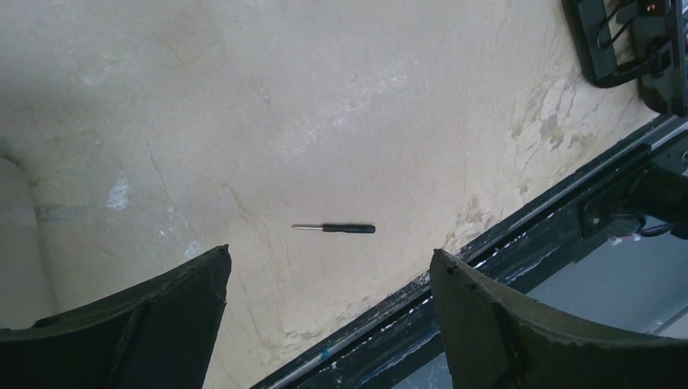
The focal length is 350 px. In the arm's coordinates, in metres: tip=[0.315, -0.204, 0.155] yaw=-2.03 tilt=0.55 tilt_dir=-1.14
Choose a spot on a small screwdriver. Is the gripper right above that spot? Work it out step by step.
Small screwdriver: pixel (354, 228)
Going straight down, the gripper lands at: (269, 156)
Error right in the picture ≈ 0.073 m
Error up in the picture ≈ -0.079 m
Picture right, in the arm's axes = (cos(yaw), sin(yaw)) = (cos(-2.03), sin(-2.03)) = (-0.443, -0.896)
Picture up, in the arm's axes = (-sin(yaw), cos(yaw)) = (0.896, -0.443)
Move = error right × picture right + error up × picture up = 0.073 × (-0.443, -0.896) + (-0.079) × (0.896, -0.443) = (-0.103, -0.030) m
New position = tip + move = (0.315, -0.204) + (-0.103, -0.030) = (0.212, -0.234) m
Length of the move = √((-0.103)² + (-0.030)²) = 0.107 m
Lined up (within 0.02 m)? 0.107 ≥ 0.02, so no
